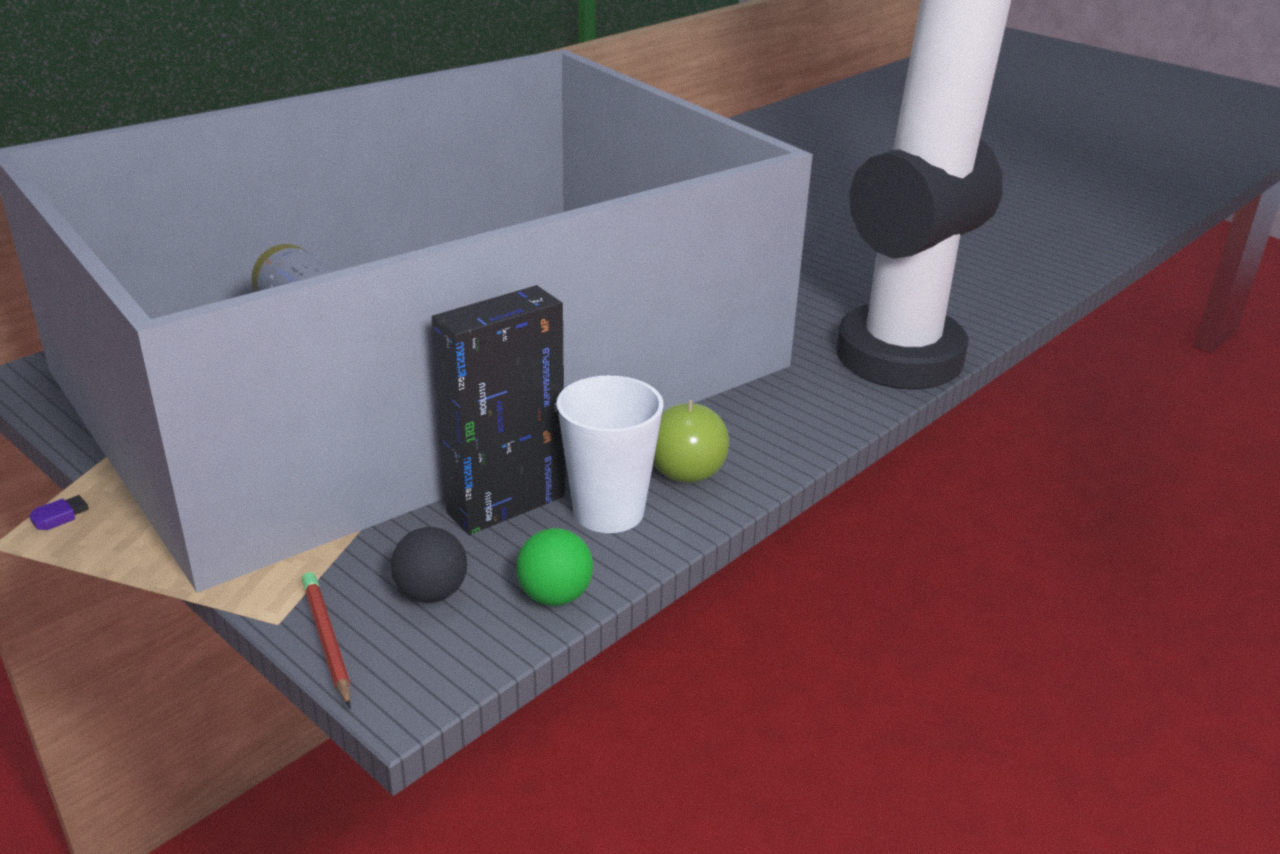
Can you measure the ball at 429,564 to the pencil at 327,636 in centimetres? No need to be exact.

About 9 cm

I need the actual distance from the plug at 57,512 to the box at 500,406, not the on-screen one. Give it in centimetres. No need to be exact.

About 37 cm

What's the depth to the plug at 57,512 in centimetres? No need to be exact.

About 96 cm

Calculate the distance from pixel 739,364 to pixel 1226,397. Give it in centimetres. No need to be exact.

About 225 cm

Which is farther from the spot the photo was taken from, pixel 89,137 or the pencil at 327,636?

Pixel 89,137

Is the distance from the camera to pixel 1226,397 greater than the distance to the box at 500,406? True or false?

True

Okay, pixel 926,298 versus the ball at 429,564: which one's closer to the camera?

The ball at 429,564

